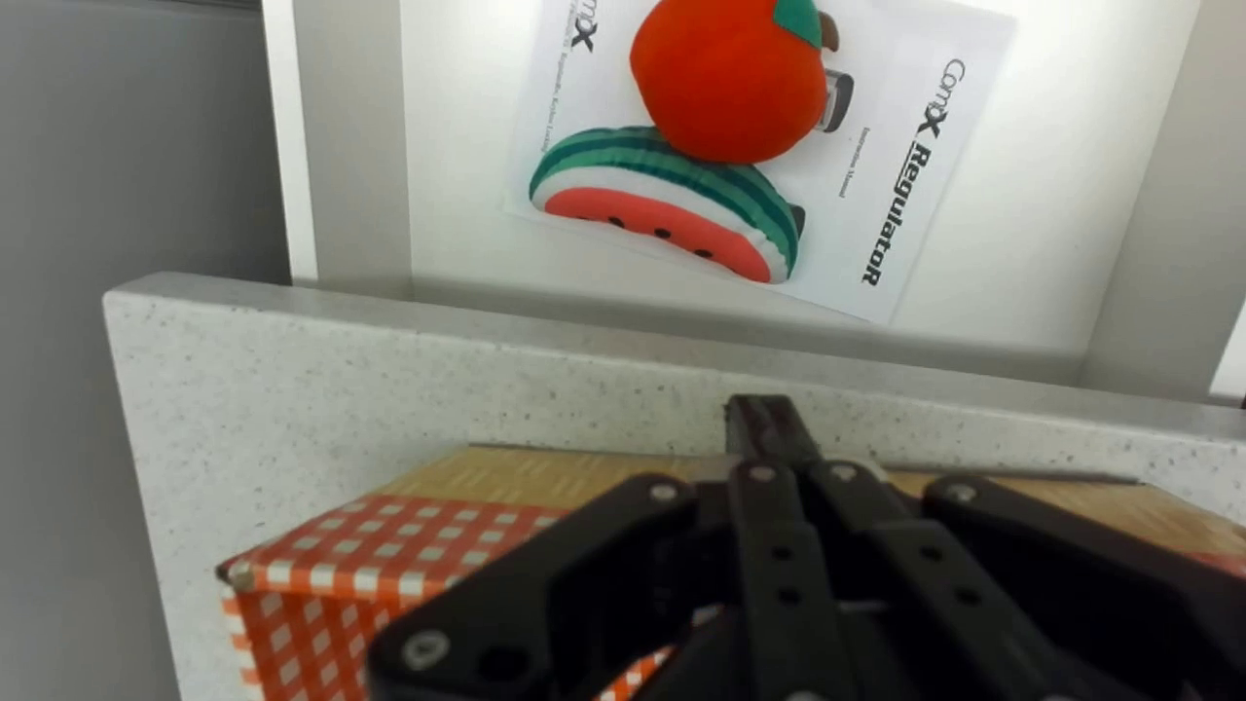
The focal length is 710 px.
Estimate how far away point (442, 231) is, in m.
0.404
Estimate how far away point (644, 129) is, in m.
0.329
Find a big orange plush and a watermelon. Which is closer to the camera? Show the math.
Big orange plush: at (728, 74), depth ≈ 27.0 cm
Watermelon: at (611, 178), depth ≈ 31.7 cm
Depths: 27.0 < 31.7
Answer: big orange plush
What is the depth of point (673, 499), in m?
0.118
